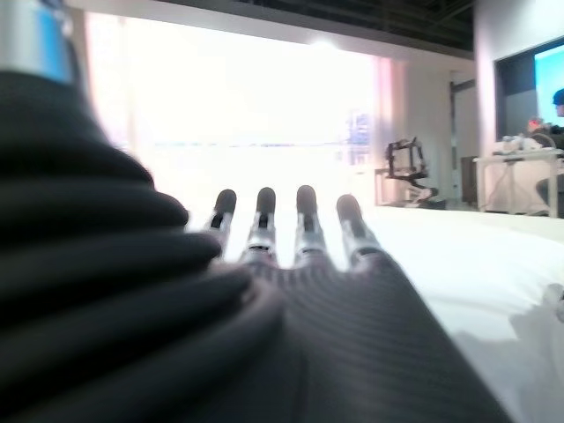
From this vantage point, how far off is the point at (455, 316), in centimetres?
24.6 centimetres.
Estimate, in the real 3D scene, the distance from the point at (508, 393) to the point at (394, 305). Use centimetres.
It's about 20.4 centimetres.
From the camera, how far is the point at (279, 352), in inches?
Looks like 2.0 inches.
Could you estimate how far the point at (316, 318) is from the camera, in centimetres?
It's 5.9 centimetres away.
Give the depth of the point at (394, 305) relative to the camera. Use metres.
It's 0.062 metres away.
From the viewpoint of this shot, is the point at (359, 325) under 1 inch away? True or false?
False.
